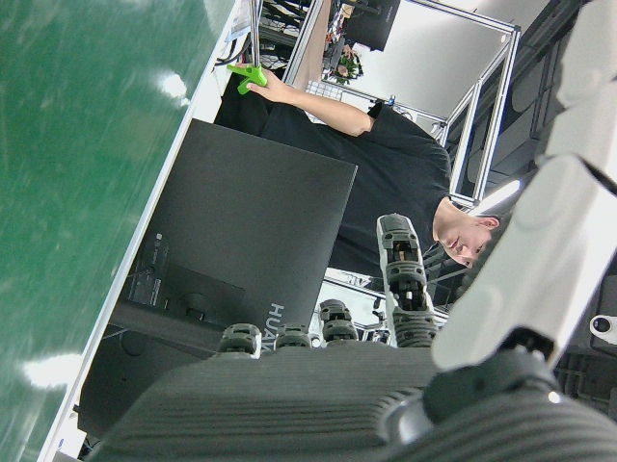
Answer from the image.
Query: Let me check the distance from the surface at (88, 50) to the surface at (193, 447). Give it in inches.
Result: 5.9 in
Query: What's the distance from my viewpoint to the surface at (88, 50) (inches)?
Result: 6.6 in
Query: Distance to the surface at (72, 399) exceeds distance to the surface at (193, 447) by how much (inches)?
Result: 7.3 in
